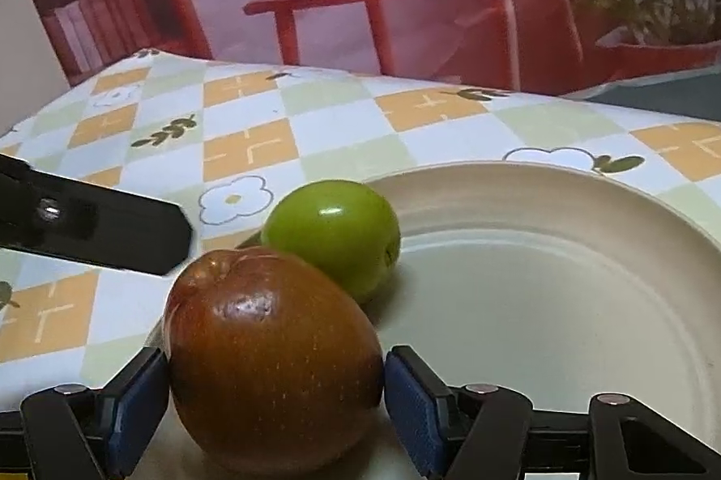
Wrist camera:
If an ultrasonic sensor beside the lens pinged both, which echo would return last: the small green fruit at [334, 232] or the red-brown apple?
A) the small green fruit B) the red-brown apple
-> A
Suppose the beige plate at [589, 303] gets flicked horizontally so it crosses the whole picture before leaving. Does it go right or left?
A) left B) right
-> A
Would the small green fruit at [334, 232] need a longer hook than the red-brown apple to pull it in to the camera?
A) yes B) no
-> A
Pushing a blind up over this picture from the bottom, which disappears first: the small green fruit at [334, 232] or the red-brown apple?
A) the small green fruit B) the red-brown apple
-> B
